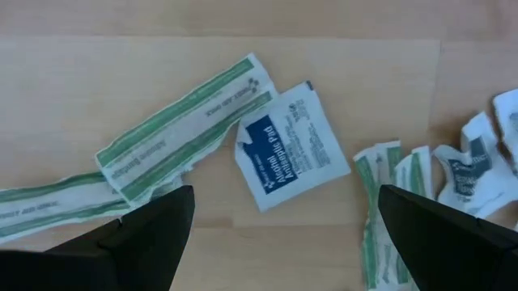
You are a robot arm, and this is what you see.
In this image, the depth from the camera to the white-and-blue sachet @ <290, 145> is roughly 13 centimetres.
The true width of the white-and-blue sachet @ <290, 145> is 5 centimetres.
